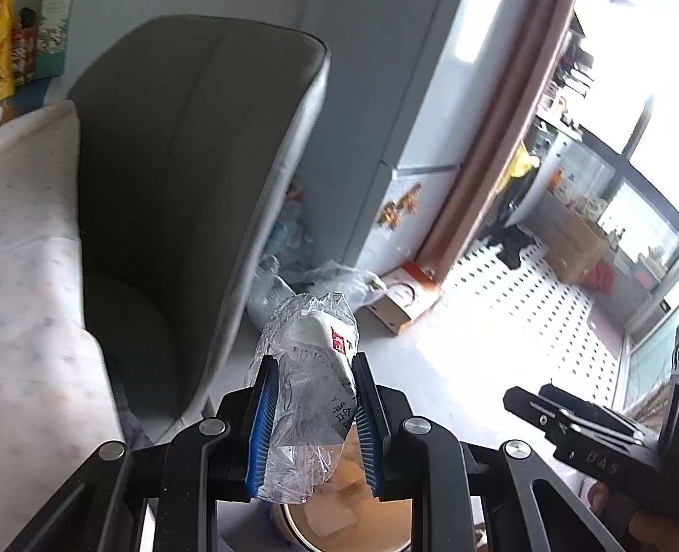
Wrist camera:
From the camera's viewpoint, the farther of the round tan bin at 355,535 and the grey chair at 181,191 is the round tan bin.
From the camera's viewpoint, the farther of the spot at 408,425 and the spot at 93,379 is the spot at 93,379.
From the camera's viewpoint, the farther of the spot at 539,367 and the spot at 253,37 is the spot at 539,367.
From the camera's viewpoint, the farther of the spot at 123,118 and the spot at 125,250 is the spot at 125,250.
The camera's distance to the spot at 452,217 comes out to 1242 millimeters.
